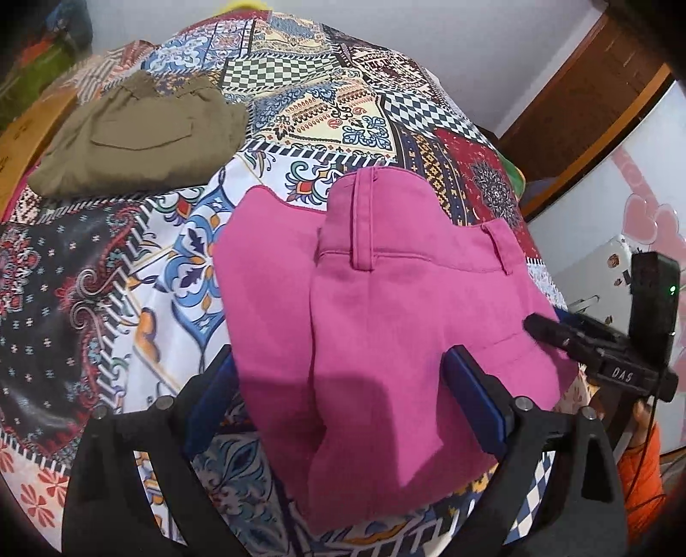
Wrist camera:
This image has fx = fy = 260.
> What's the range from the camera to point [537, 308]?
175 mm.
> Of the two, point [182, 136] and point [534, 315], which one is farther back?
Point [182, 136].
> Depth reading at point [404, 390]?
92 mm.
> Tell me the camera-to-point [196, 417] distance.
62 mm.
